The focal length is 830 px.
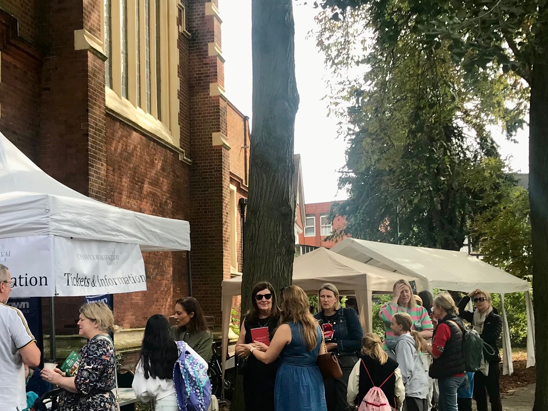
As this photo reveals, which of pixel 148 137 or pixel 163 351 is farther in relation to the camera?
pixel 148 137

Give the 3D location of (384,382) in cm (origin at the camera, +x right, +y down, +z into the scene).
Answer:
(93, 151, 707)

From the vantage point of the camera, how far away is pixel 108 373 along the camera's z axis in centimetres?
525

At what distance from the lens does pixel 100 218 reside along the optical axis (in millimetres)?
6894

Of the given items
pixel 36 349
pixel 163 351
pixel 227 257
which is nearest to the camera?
pixel 36 349

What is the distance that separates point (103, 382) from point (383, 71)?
32.0 feet

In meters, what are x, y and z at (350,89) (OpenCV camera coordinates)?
(1.51, -2.29, 16.75)

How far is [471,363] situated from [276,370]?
3.65m

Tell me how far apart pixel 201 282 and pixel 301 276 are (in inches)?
206

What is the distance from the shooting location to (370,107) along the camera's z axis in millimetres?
18813

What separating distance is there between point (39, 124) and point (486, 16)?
7.55m

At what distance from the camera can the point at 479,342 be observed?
9.67 meters

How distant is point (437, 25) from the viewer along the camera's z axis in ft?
27.0

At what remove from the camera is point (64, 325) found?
12133 millimetres

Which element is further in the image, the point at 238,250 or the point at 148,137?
the point at 238,250

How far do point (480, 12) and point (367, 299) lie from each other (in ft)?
18.9

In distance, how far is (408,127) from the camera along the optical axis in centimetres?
2308

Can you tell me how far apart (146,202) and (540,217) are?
8.65m

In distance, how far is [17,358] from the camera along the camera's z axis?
4.85 metres

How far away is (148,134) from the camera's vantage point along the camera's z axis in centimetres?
1612

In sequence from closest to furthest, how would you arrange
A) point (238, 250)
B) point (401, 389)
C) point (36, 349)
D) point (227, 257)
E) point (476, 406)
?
point (36, 349), point (401, 389), point (476, 406), point (227, 257), point (238, 250)

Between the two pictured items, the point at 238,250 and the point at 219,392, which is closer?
the point at 219,392

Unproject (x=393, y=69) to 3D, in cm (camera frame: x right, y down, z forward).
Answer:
(210, -239, 1500)
